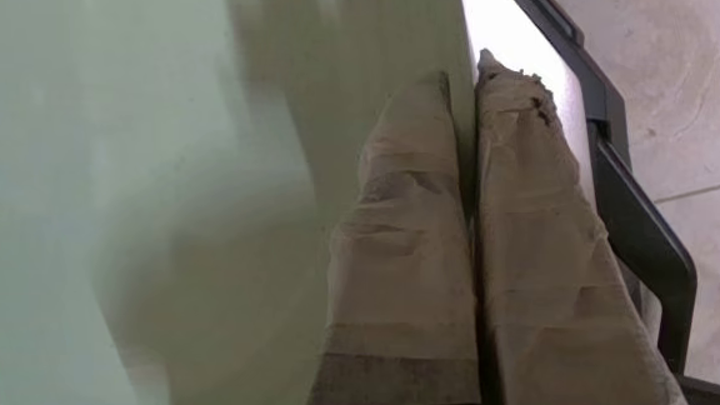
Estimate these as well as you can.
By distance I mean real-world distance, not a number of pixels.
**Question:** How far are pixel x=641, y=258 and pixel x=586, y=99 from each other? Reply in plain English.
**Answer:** Best guess: 9.7 centimetres.

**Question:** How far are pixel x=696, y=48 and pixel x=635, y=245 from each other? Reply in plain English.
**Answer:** Best guess: 24.4 centimetres.

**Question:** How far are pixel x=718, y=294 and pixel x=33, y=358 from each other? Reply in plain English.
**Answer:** Best guess: 58.2 centimetres.

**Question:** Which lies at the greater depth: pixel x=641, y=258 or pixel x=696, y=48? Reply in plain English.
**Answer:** That would be pixel x=696, y=48.

